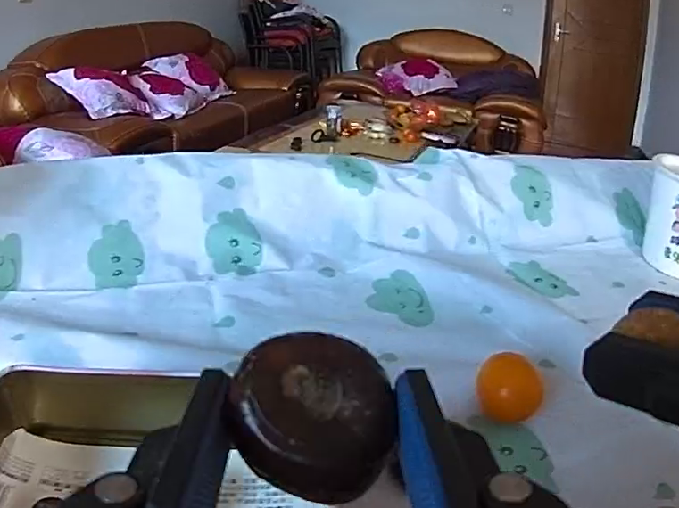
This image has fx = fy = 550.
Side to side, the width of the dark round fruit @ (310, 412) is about 0.036 m.
